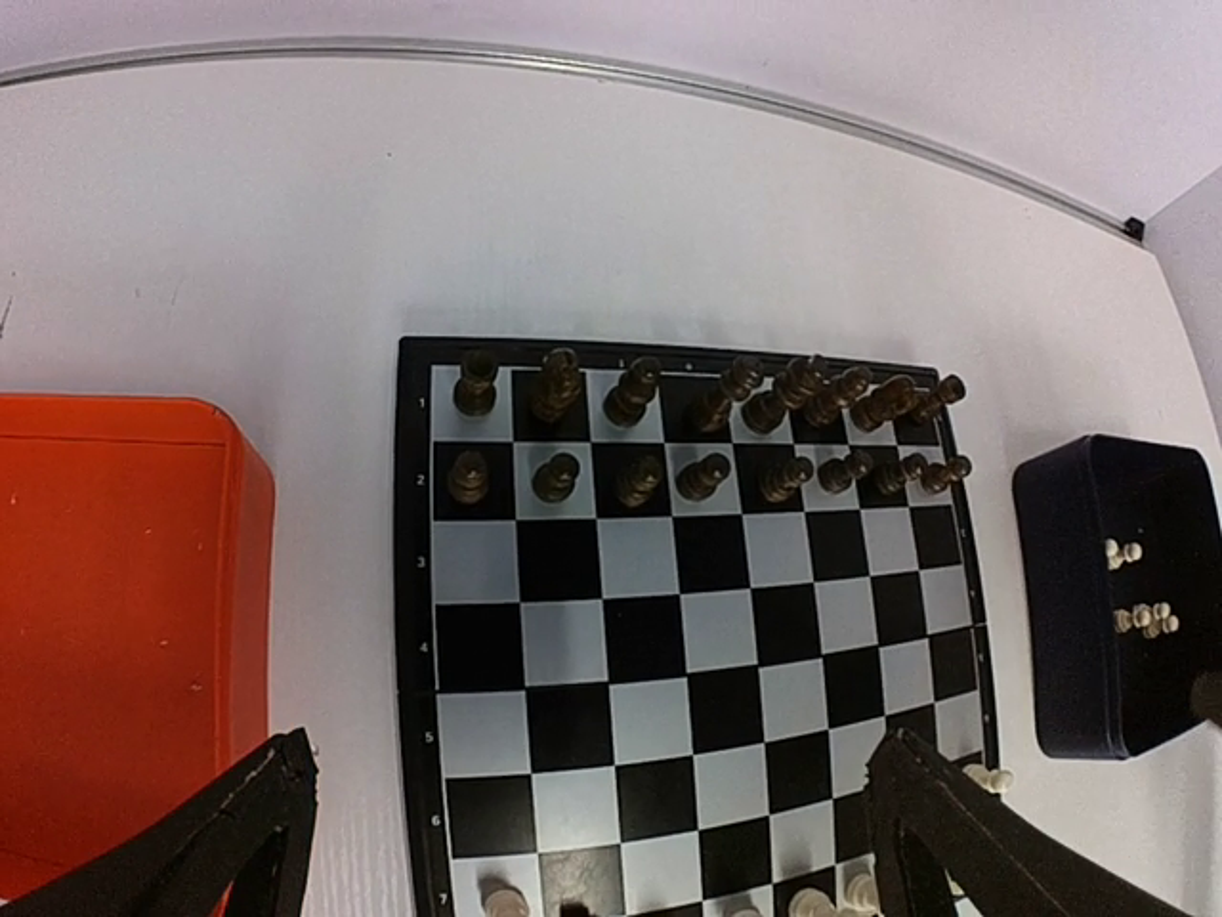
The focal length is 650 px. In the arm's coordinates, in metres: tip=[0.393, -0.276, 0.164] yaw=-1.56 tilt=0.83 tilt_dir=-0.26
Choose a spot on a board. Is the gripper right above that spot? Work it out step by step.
Board: at (652, 692)
Spot straight below the gripper: (483, 721)
Offset right in the picture ~ 0.064 m
Offset up in the picture ~ 0.011 m
Picture right, in the arm's axes = (cos(yaw), sin(yaw)) = (cos(-1.56), sin(-1.56)) = (0.011, -1.000)
Picture up, in the arm's axes = (-sin(yaw), cos(yaw)) = (1.000, 0.011)
Move = offset right * picture right + offset up * picture up = 0.064 * (0.011, -1.000) + 0.011 * (1.000, 0.011) = (0.012, -0.064) m
New position = tip + move = (0.393, -0.276) + (0.012, -0.064) = (0.405, -0.340) m
Length of the move = sqrt(0.012**2 + (-0.064)**2) = 0.065 m
Lined up (within 0.02 m)? 0.065 >= 0.02, so no
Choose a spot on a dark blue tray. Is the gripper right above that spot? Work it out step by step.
Dark blue tray: at (1114, 688)
Spot straight below the gripper: (483, 721)
Offset right in the picture ~ 0.304 m
Offset up in the picture ~ -0.014 m, after correcting for the viewing angle (in raw pixels, the point is above the landing spot)
Picture right, in the arm's axes = (cos(yaw), sin(yaw)) = (cos(-1.56), sin(-1.56)) = (0.011, -1.000)
Picture up, in the arm's axes = (-sin(yaw), cos(yaw)) = (1.000, 0.011)
Move = offset right * picture right + offset up * picture up = 0.304 * (0.011, -1.000) + (-0.014) * (1.000, 0.011) = (-0.011, -0.304) m
New position = tip + move = (0.393, -0.276) + (-0.011, -0.304) = (0.382, -0.580) m
Length of the move = sqrt((-0.011)**2 + (-0.304)**2) = 0.304 m
Lined up (within 0.02 m)? 0.304 >= 0.02, so no
